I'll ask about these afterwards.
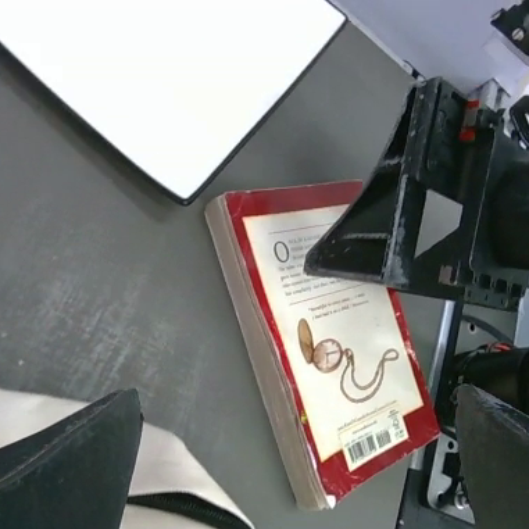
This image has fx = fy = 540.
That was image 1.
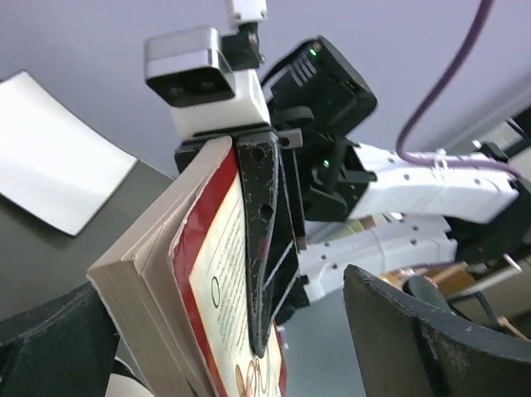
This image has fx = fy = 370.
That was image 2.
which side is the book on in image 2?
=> left
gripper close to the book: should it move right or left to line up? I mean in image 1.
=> right
